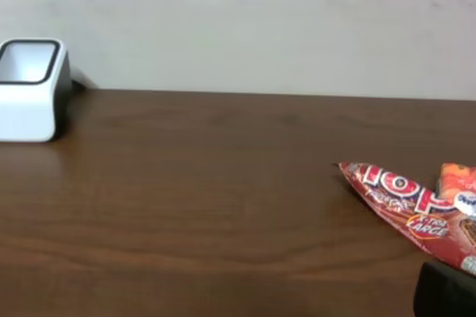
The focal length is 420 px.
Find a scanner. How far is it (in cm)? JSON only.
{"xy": [21, 89], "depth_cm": 46.3}
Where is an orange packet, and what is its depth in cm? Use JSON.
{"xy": [472, 196], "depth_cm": 35.5}
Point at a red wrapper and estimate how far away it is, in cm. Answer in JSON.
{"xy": [424, 222], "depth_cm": 34.5}
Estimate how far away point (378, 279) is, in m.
0.316
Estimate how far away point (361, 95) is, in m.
0.608
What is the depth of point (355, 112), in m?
0.567
